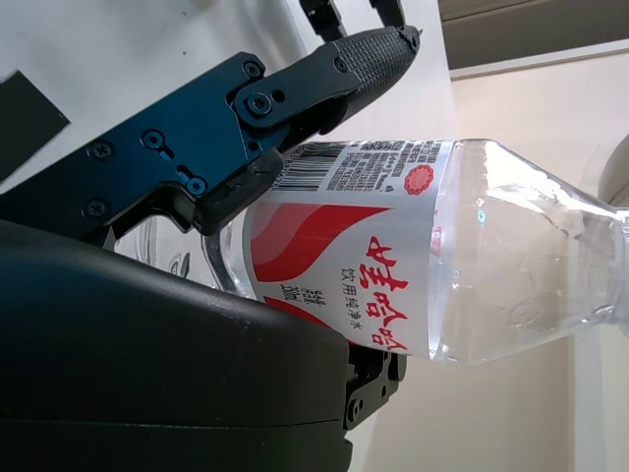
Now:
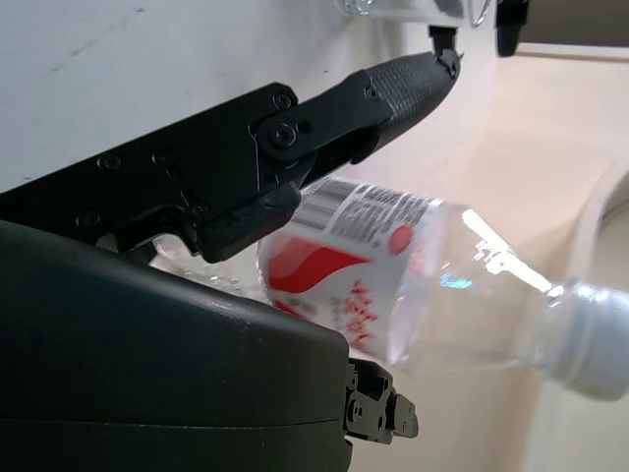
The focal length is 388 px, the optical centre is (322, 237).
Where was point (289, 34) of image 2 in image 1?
[115, 26]
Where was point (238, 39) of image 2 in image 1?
[37, 23]
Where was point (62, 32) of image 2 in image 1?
out of view
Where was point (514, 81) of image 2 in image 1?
[477, 101]
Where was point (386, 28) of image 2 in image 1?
[261, 32]
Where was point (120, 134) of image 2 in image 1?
out of view
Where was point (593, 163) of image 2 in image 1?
[571, 160]
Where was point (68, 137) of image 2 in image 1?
out of view
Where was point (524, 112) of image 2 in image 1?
[492, 127]
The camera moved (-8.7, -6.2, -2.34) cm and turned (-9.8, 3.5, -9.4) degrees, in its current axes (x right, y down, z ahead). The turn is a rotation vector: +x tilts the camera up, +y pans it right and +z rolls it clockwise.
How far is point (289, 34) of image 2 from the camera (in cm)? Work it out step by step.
In image 1: (115, 26)
Lens distortion: small
Without the rotation = (115, 26) rotated by (9.8, -3.5, 9.4) degrees = (104, -120)
Shift in x = 104 - 289 = -185 px
Pixels from centre = 104 - 322 = -218 px
Depth = (focal length * move right - pixels from centre * move ahead) / shift = (388 * (-8.7) - (-218) * (-2.34)) / (-185) = (-3375.6 - 510.12) / (-185) = -3885.72 / (-185) = 21.0 cm
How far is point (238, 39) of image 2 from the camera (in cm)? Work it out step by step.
In image 1: (37, 23)
Lens distortion: small
Without the rotation = (37, 23) rotated by (9.8, -3.5, 9.4) degrees = (8, -145)
Shift in x = 8 - 238 = -230 px
Pixels from centre = 8 - 322 = -314 px
Depth = (focal length * move right - pixels from centre * move ahead) / shift = (388 * (-8.7) - (-314) * (-2.34)) / (-230) = (-3375.6 - 734.76) / (-230) = -4110.36 / (-230) = 17.9 cm
